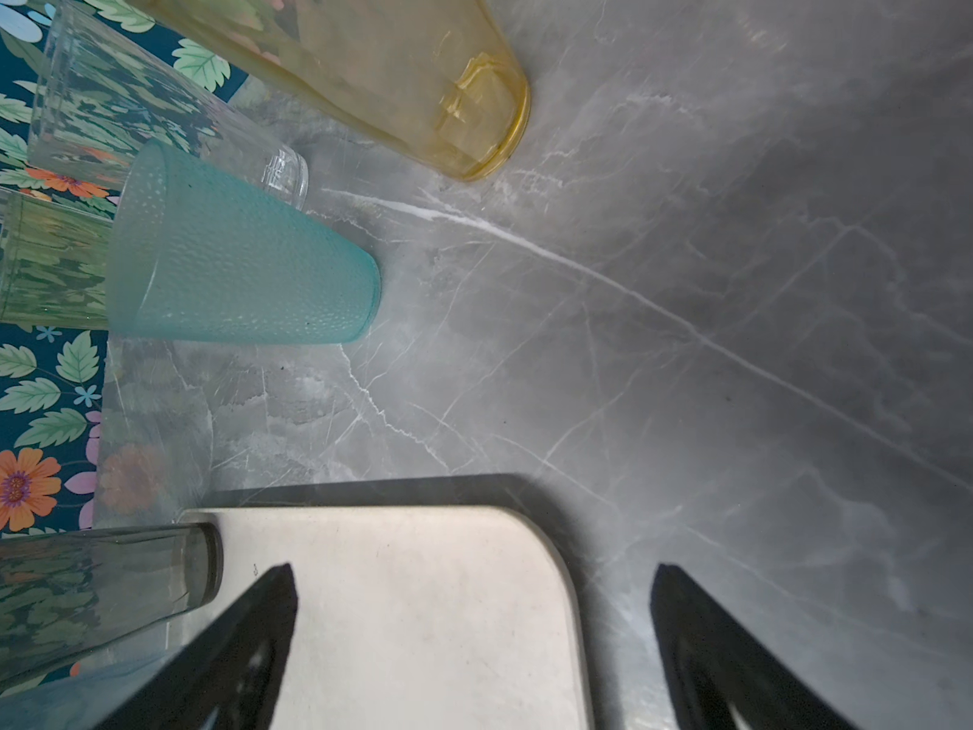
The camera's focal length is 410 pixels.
The gap from the gripper tips to the translucent green faceted tumbler at pixel (x=222, y=267) is around 15 centimeters.
